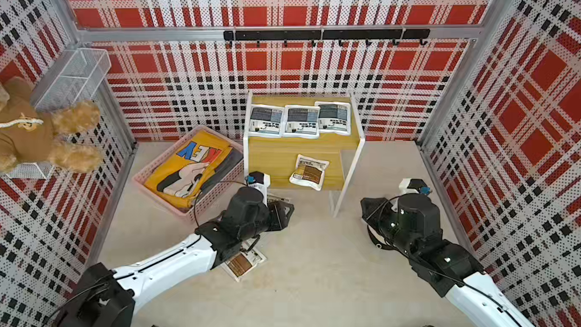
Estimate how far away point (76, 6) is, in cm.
86.9
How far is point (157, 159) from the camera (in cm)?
108.6
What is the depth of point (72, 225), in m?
0.912
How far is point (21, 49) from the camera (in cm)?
72.7
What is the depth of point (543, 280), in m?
0.752
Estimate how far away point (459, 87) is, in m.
1.040
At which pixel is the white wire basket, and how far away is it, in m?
(79, 73), 0.900 m
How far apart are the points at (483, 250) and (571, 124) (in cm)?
44.2
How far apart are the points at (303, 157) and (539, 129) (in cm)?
59.1
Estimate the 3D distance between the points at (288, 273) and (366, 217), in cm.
34.6
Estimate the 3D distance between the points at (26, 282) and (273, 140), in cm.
67.8
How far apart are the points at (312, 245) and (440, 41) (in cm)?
74.8
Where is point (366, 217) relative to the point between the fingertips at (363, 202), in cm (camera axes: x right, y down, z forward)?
-2.9, 2.1, -11.0
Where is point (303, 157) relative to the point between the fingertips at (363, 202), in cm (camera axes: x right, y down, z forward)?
-12.6, -12.0, 19.3
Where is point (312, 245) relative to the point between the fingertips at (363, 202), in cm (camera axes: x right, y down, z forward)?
-9.8, 15.4, 19.5
